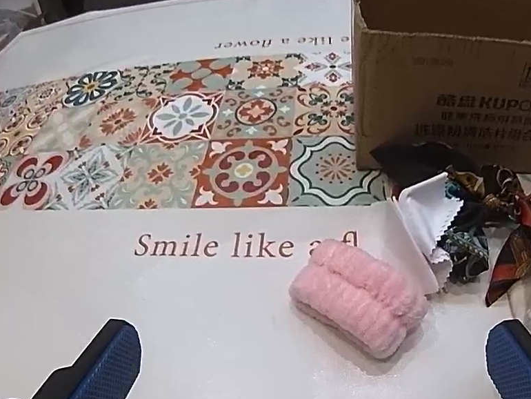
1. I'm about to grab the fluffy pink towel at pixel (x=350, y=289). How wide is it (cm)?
5.6 centimetres
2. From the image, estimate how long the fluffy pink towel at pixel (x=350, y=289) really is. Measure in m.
0.091 metres
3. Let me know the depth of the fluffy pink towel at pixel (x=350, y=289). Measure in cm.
29.0 centimetres
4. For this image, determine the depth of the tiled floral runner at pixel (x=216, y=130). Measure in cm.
48.1 centimetres
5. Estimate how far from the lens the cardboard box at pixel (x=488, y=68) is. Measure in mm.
316 millimetres
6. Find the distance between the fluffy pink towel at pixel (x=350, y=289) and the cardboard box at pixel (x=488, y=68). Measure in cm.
20.9 centimetres
